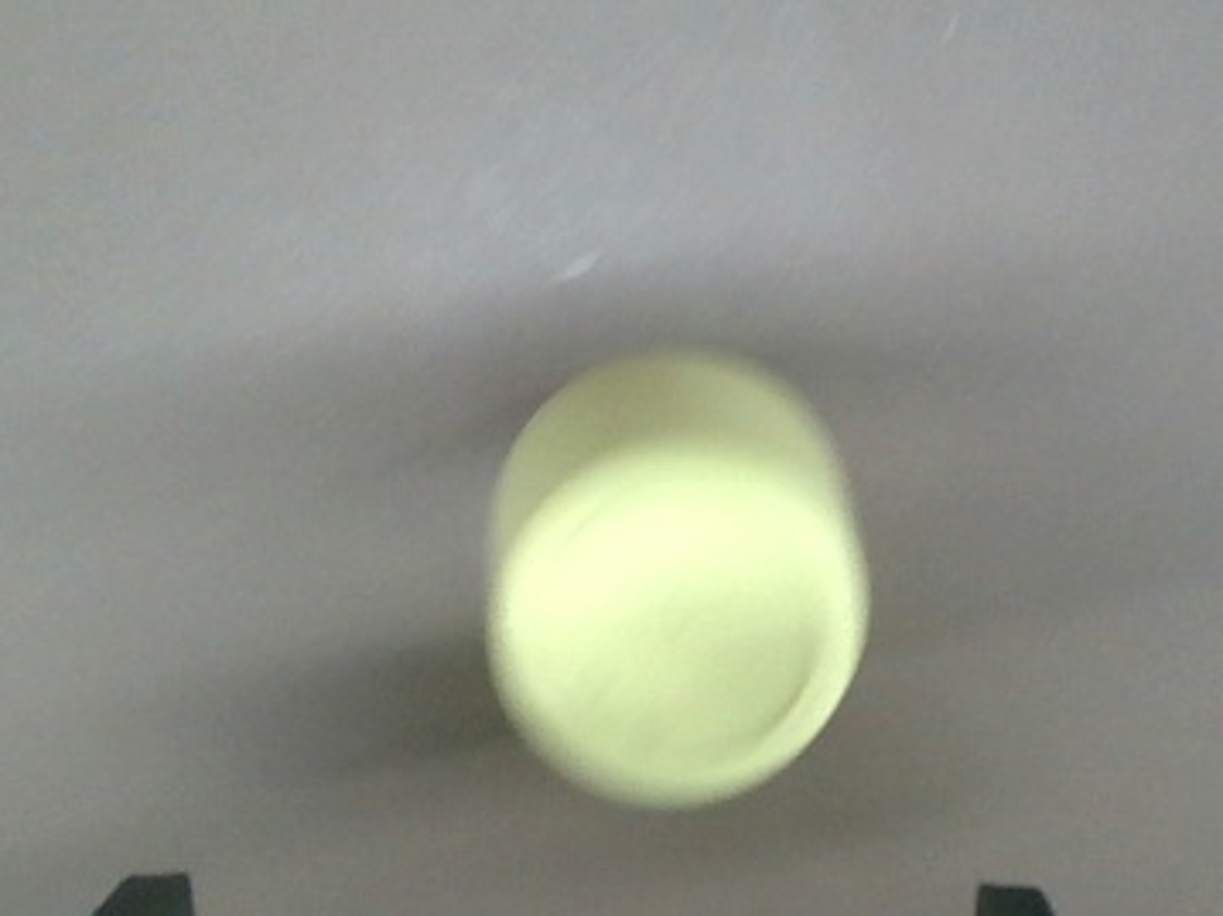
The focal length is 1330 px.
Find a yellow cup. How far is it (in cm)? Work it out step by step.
Pixel: (681, 565)
Opposite edges: (493, 579), (866, 579)
Size in the image = 866 - 493 = 373 px
Real size ≈ 5.8 cm
Depth = focal length * real size / size in the image = 1330 * 5.8 / 373 = 20.7 cm
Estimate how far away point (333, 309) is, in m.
0.279
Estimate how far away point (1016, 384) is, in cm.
28.7
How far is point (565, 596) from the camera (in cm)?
20.1
